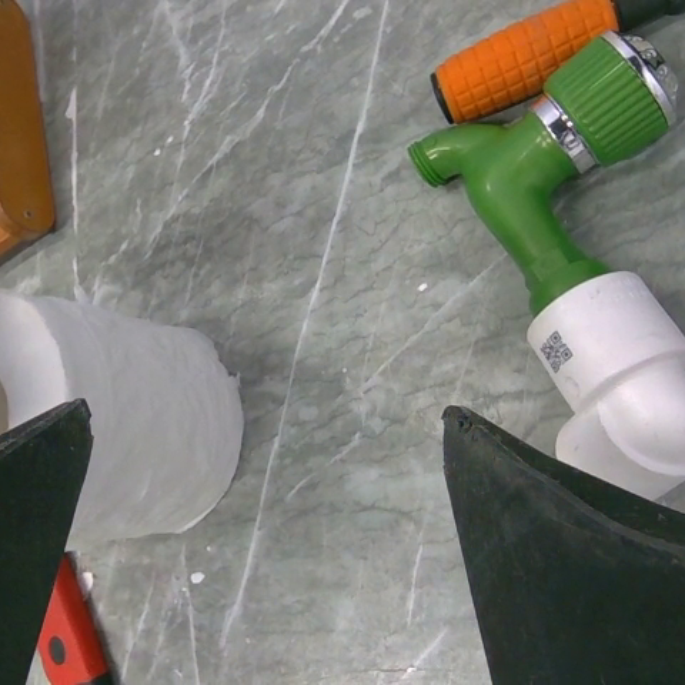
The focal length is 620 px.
### If the camera photo were rotated 360 degrees, which side of the orange handle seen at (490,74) would the plain white paper towel roll appear on: right or left?
Left

### Should I tell a person facing the camera to turn to their left from the orange handle to find the green tap fitting seen at (600,114)?
Yes

### With x increasing to the right across the image, is the x-coordinate of the green tap fitting seen at (600,114) less than that of the plain white paper towel roll?
No

### Suppose a robot must pull the small white fitting seen at (637,438), not push it, so it lines up with the image centre. Which side of the small white fitting seen at (637,438) should the gripper hold, left or right?
Left

